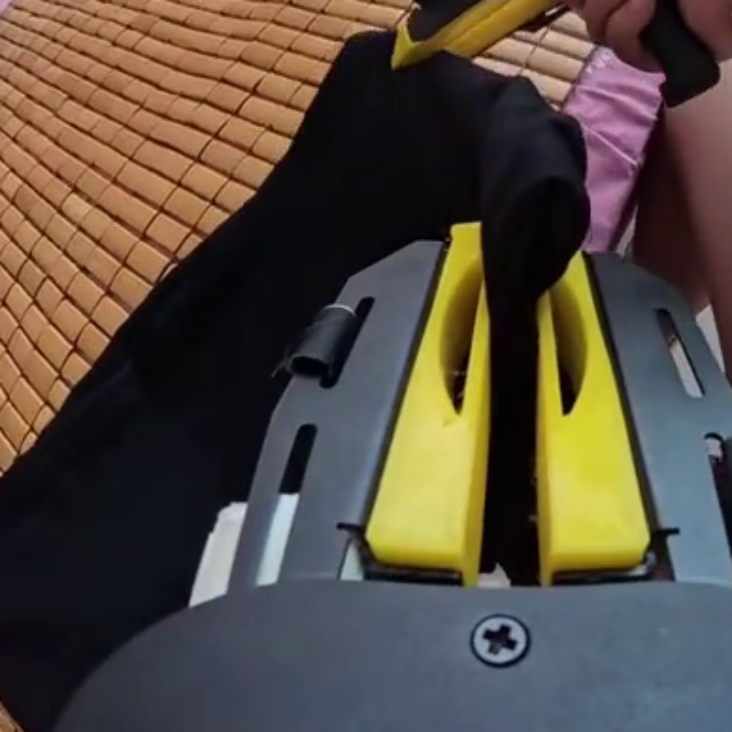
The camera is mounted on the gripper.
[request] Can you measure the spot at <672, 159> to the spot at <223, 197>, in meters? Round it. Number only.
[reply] 0.33
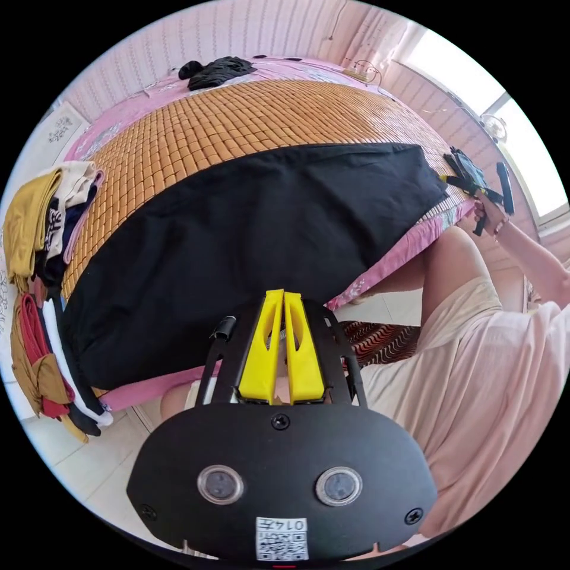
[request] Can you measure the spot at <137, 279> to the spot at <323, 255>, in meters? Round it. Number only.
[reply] 0.27
